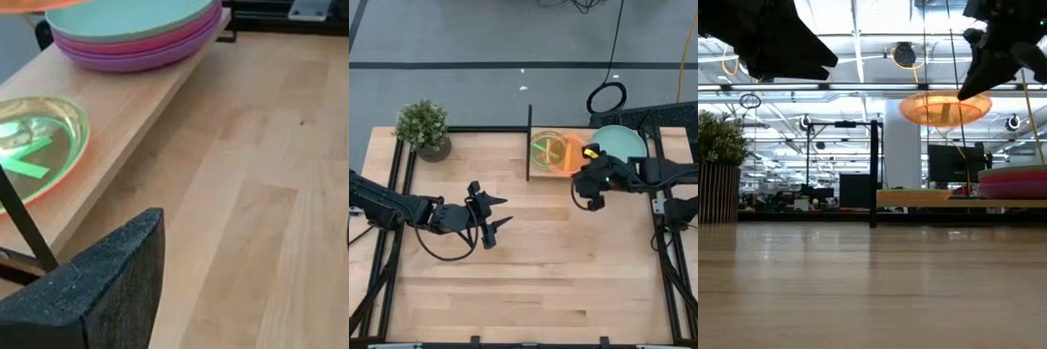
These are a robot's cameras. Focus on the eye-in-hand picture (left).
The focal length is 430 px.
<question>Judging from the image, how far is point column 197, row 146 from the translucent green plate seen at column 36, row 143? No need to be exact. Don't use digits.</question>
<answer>Fifteen centimetres.</answer>
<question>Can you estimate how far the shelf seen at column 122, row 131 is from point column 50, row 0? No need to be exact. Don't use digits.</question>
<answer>Eighteen centimetres.</answer>
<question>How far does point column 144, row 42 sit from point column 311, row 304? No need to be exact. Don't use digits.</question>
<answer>Twenty-nine centimetres.</answer>
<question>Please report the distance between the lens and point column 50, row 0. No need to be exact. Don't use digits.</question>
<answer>Twenty-two centimetres.</answer>
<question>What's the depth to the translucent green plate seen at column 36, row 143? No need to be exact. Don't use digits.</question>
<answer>Thirty-nine centimetres.</answer>
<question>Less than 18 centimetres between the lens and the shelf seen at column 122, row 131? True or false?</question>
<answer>False.</answer>
